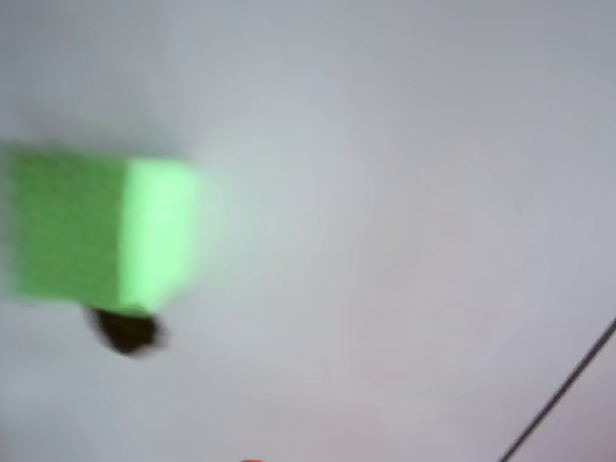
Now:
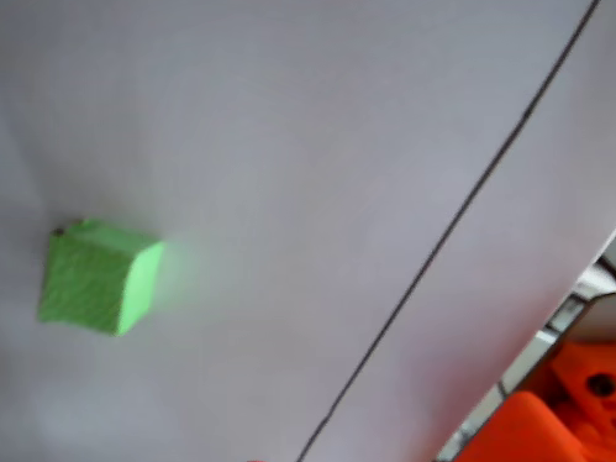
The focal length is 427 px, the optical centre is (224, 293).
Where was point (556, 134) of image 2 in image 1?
out of view
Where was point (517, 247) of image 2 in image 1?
out of view
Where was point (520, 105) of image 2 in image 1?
out of view
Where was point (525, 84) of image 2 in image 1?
out of view
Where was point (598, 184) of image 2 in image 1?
out of view
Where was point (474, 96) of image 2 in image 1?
out of view
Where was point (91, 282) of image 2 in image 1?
moved
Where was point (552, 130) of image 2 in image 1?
out of view
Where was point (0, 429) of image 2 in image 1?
out of view
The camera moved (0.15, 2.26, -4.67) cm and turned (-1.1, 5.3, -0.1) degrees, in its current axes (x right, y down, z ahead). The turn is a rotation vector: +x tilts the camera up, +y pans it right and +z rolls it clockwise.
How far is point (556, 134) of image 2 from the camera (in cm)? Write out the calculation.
In image 1: out of view, so can't triangulate
Depth ≈ 13.1 cm
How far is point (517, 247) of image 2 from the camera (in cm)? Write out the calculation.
In image 1: out of view, so can't triangulate
Depth ≈ 14.4 cm
